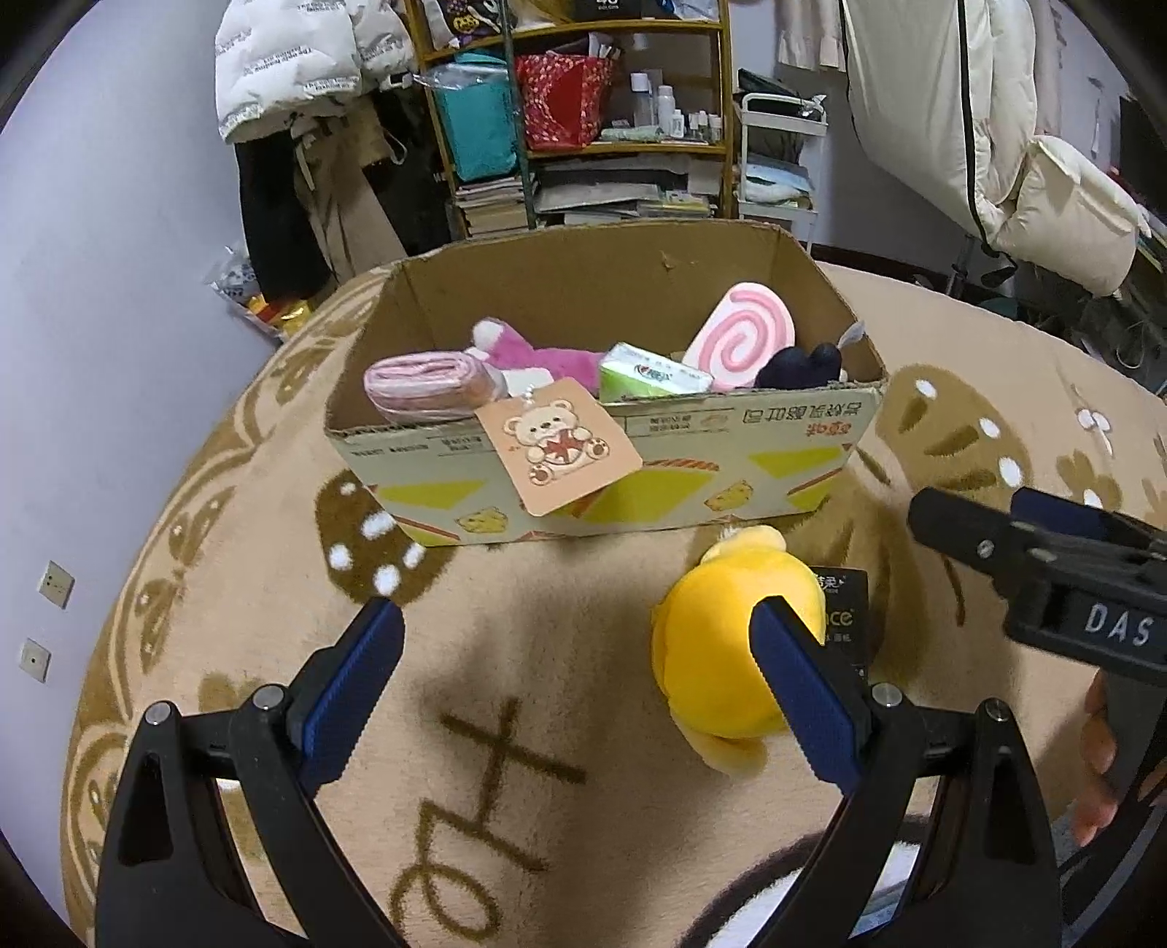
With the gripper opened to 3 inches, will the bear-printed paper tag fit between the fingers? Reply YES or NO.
YES

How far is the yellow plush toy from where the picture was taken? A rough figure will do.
6 inches

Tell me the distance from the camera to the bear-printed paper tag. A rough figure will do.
6 inches

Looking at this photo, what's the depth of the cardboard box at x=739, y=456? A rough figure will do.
7 inches

